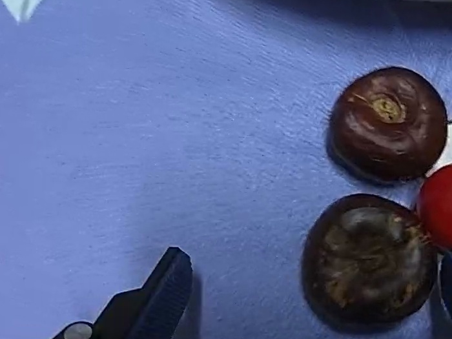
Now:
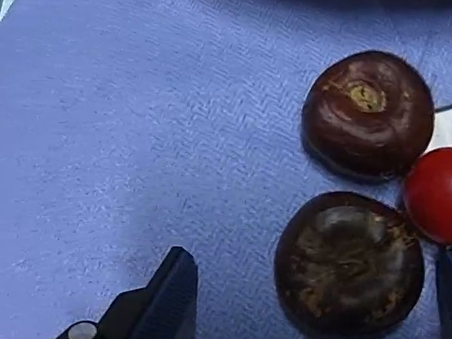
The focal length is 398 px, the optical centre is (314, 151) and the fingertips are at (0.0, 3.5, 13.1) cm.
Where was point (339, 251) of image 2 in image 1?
[362, 247]
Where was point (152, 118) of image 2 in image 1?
[183, 121]
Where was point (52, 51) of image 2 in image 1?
[79, 53]
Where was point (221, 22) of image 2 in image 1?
[249, 34]
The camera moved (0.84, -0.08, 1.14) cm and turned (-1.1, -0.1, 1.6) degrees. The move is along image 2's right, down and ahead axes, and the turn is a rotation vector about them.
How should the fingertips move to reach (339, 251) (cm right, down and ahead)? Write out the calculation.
Match in image 1: (362, 247)
Lens distortion: small
With the camera's turn undone = (362, 247) rotated by (1.1, 0.1, -1.6) degrees = (365, 238)
Disparity in x = 365 - 339 = 26 px
Pixels from centre = 365 - 314 = 51 px
Depth = (focal length × move right - pixels from centre × move ahead) / disparity = (398 × 0.84 - 51 × 1.14) / 26 = (334.32 - 58.14) / 26 = 276.18 / 26 = 10.6 cm
Right of the camera = (x - centre x) × depth / focal length = (339 - 314) × 10.6 / 398 = 0.7 cm
Down from the camera = (y - centre y) × depth / focal length = (251 - 151) × 10.6 / 398 = 2.7 cm
Offset = (right, down, depth) - fingertips = (0.7, 2.7, 10.6) - (0.0, 3.5, 13.1) = (0.7, -0.8, -2.5) cm
Is that point where the fingertips would close? maybe
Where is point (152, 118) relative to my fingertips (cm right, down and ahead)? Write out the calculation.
Match in image 1: (183, 121)
Lens distortion: too large to triangulate
Depth by eye ≈ 13.7 cm
Right of the camera ≈ -6.0 cm
Down from the camera ≈ -1.2 cm
Offset = (right, down, depth) - fingertips = (-6.0, -1.2, 13.7) - (0.0, 3.5, 13.1) = (-6.0, -4.7, 0.6) cm
Is that point where the fingertips would close? no
